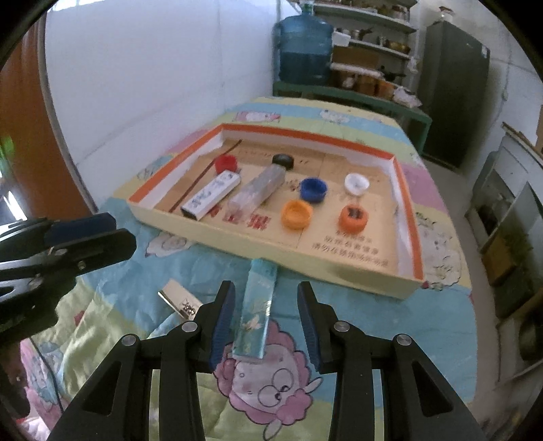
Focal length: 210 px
Which has more distance from the camera: the spot at <147, 351> or the spot at <241, 401>?
spot at <241, 401>
Give the depth of the spot at <194, 163> relative to the camera. I need it in centimeters.
28.5
Which is farther out, the spot at <200, 200> or the spot at <170, 340>?
spot at <200, 200>
What's the 3D distance the spot at <200, 200> to the spot at <194, 163>? I need it in centimeters.
10.3
what depth is the spot at <386, 241> at
I need it in centimeters.
19.3
